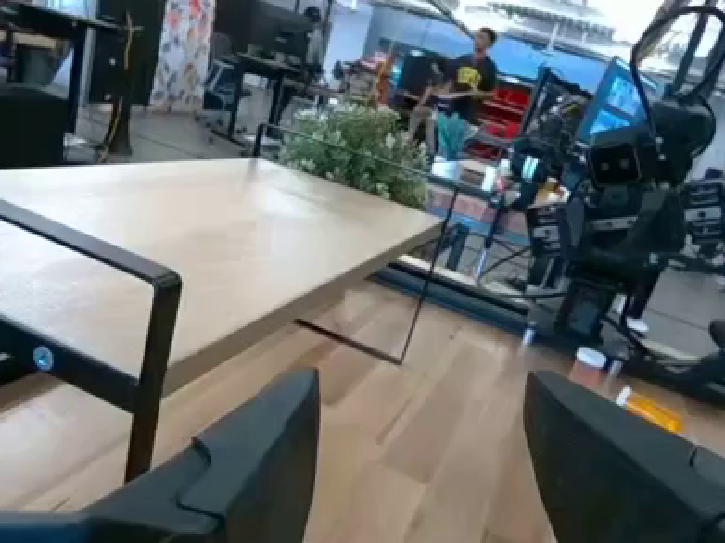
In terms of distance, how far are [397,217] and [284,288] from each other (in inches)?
8.98

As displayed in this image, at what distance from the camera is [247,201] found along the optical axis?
41.4 cm

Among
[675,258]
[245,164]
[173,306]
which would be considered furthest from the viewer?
[675,258]

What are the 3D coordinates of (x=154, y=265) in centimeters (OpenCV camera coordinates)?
(-5.9, -0.1, 17.2)

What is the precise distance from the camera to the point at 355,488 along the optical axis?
38.3 centimetres

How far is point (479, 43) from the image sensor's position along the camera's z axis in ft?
12.775

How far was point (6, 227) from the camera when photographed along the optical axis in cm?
25.5

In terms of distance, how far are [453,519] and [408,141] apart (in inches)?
17.22

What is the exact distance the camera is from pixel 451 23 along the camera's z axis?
4019 millimetres

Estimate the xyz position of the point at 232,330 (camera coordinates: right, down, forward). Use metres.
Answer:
(-0.047, 0.022, 0.221)

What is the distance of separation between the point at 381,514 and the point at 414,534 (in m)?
0.024

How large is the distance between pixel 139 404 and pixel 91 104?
479.3cm

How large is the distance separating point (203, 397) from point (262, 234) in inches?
6.30

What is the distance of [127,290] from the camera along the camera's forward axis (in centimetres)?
22.9

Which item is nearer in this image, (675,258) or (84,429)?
(84,429)

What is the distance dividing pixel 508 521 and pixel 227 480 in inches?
14.65

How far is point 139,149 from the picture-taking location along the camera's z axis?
4337 mm

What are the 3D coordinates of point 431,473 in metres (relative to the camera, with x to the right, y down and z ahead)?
(0.049, 0.143, 0.418)

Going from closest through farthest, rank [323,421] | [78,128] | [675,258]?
1. [323,421]
2. [675,258]
3. [78,128]

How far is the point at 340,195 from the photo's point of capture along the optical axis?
1.674 ft

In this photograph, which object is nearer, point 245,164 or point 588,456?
point 588,456

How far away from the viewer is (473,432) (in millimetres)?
486

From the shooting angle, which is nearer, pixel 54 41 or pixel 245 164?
pixel 245 164
